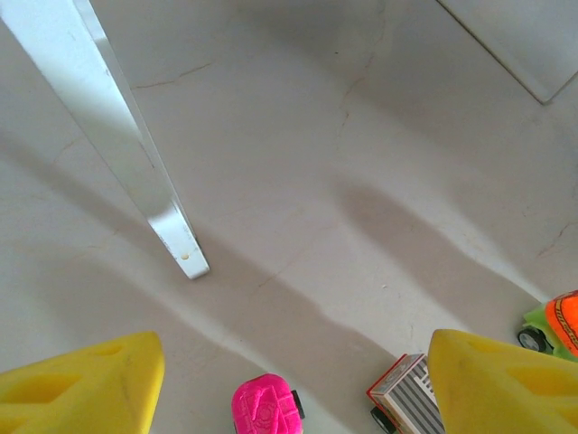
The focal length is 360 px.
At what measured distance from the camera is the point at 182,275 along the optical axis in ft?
0.635

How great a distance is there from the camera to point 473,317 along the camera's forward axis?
0.193 m

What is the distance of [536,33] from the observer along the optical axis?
0.989 ft

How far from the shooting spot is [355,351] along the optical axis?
0.182 meters

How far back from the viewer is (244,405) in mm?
140

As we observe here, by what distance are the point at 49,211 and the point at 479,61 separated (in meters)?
0.325

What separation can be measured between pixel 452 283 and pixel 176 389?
0.157 meters

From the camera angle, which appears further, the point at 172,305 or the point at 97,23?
the point at 97,23

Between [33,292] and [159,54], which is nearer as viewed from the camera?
[33,292]

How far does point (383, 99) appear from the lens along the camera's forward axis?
10.13 inches

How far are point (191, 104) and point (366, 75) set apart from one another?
131 millimetres

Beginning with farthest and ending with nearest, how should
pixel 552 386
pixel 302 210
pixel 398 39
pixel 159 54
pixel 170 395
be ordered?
pixel 398 39 > pixel 159 54 > pixel 302 210 > pixel 170 395 > pixel 552 386

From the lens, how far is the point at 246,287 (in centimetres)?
19.3

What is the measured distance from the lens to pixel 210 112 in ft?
0.795

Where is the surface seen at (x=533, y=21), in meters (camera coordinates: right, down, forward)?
(0.214, -0.171, 0.308)

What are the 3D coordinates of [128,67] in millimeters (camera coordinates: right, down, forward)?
(-117, -108, 255)

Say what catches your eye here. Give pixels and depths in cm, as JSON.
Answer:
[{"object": "magenta-topped car", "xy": [265, 409], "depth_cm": 13.9}]

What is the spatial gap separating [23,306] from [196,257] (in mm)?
98
